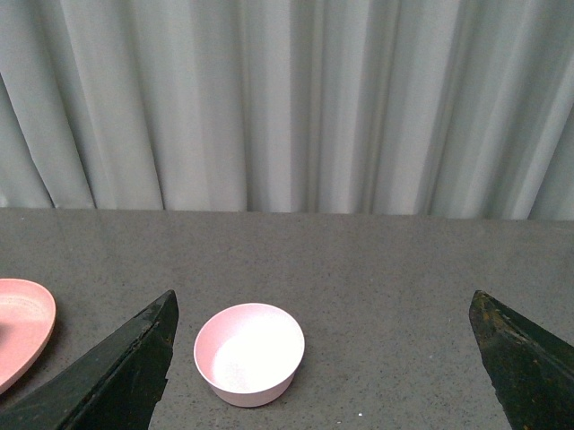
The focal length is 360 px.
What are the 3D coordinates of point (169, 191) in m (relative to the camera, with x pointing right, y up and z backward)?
(-0.244, 0.058, -0.735)

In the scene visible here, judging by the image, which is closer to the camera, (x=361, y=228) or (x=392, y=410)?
(x=392, y=410)

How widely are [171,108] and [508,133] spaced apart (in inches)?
24.72

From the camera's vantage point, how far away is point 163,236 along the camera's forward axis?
2.160 feet

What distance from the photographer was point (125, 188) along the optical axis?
2.345 feet

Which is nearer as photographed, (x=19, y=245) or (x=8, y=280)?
(x=8, y=280)

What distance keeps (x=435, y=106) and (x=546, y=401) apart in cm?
64.8

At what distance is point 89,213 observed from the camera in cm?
73.4

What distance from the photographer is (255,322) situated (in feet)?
1.492

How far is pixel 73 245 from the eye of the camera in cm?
63.7

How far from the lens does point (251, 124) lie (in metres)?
0.680

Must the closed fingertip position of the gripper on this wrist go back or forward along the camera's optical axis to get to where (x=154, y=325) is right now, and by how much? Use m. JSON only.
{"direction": "back", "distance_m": 0.017}

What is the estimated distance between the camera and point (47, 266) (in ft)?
1.921

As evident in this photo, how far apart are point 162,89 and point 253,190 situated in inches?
10.18

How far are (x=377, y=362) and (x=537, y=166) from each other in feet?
1.731

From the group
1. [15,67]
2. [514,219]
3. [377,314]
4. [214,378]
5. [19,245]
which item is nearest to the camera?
[214,378]

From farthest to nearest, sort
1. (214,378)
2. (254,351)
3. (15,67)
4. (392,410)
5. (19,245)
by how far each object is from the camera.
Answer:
(19,245), (15,67), (254,351), (214,378), (392,410)

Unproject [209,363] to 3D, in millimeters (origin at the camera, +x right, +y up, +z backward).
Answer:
(-90, -167, -411)

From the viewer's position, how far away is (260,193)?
752mm

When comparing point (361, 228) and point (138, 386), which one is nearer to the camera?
point (138, 386)

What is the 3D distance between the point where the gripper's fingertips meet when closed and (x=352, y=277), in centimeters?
47.8

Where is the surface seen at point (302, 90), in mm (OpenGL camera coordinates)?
(27, 232, -643)

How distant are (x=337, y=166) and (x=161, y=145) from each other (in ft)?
1.130

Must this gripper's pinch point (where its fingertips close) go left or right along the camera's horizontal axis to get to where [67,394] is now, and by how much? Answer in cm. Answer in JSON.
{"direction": "left", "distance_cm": 4.7}

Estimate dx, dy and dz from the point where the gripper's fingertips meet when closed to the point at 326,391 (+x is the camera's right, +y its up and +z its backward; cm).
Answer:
(3.5, -17.0, -29.4)

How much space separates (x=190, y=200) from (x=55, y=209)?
0.958 ft

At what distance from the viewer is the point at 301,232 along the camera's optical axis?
26.65 inches
